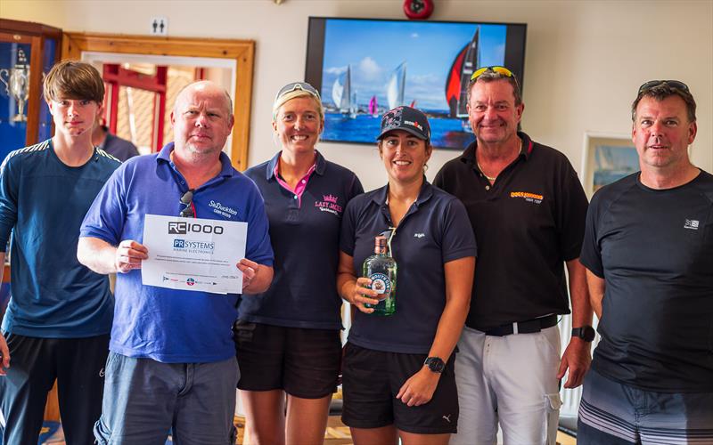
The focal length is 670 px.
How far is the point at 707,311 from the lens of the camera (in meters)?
1.96

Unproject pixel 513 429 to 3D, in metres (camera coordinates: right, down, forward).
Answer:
(0.55, 0.73, 2.34)

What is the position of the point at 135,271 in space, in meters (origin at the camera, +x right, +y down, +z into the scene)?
(-0.67, 0.15, 2.01)

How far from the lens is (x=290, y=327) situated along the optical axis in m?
2.42

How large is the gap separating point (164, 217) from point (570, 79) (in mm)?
3143

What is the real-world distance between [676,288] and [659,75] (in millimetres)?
2698

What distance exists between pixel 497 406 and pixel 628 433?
0.49 metres

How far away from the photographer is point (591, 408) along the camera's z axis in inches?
84.2

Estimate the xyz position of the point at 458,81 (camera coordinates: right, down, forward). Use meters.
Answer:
(0.66, -0.91, 4.28)

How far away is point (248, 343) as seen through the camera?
95.7 inches

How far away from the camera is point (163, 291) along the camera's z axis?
199cm

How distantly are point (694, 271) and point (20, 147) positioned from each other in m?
4.11

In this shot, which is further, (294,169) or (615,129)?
(615,129)

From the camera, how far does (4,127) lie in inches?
173

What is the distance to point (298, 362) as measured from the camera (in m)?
2.42

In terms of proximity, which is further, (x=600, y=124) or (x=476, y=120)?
(x=600, y=124)

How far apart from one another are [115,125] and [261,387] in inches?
181

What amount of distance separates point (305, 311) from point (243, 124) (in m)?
2.44

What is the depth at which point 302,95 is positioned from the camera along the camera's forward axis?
246 centimetres

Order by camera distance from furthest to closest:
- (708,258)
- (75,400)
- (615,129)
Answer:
(615,129), (75,400), (708,258)

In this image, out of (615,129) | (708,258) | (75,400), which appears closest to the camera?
(708,258)

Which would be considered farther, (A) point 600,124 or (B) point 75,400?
(A) point 600,124

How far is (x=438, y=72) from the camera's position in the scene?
430 cm
